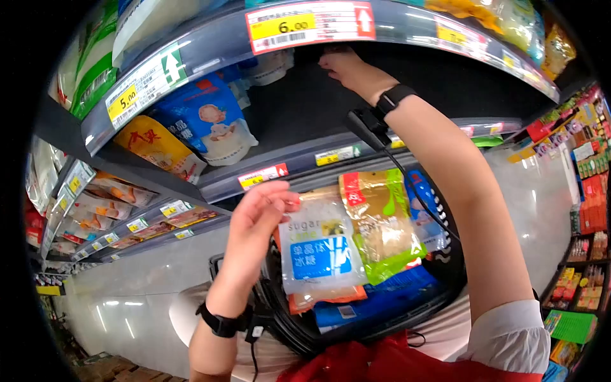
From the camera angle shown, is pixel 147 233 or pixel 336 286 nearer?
pixel 336 286

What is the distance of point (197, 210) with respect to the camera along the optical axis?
555 mm

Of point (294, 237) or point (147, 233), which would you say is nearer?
point (294, 237)

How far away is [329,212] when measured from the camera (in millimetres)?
394

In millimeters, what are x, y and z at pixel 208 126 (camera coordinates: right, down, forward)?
(-183, -124, 254)

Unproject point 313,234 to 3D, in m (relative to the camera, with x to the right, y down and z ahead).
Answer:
(-0.020, 0.056, 0.376)

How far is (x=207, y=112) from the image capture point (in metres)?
0.23

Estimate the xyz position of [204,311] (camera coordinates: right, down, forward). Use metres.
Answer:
(-0.151, 0.135, 0.188)

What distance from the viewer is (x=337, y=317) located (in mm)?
343

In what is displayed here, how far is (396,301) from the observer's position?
0.36m

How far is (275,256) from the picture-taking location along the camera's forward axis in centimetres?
42.6

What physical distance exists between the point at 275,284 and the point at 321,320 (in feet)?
0.41

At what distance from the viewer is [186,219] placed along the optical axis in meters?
0.58

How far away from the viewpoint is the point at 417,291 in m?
0.39

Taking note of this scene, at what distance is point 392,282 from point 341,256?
0.17 meters

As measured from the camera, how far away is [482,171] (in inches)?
5.96

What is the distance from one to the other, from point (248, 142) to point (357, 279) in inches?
13.44

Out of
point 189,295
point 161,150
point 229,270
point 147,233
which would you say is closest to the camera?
point 229,270

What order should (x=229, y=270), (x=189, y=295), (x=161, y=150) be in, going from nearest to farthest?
(x=229, y=270), (x=161, y=150), (x=189, y=295)

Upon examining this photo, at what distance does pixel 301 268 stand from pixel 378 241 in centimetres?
16.0

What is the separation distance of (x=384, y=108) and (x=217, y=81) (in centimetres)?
20.5

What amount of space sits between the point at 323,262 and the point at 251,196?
19.9 centimetres
